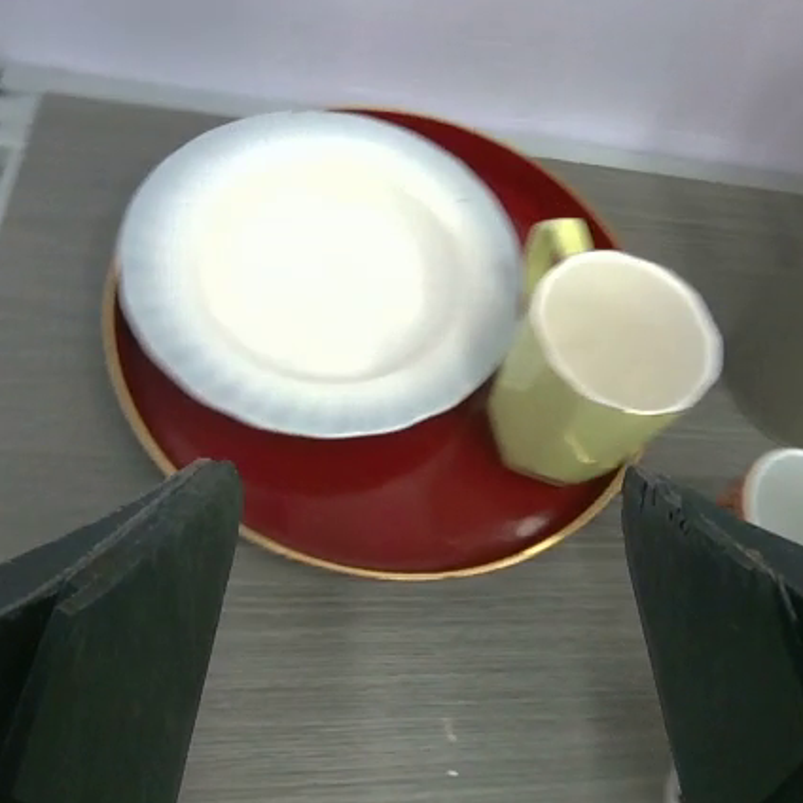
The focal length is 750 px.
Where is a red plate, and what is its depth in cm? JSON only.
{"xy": [419, 502], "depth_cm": 37.8}
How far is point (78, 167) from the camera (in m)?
0.44
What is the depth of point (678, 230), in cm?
52.2
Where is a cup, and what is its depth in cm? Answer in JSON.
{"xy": [614, 355], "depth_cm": 36.3}
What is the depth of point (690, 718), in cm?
11.0
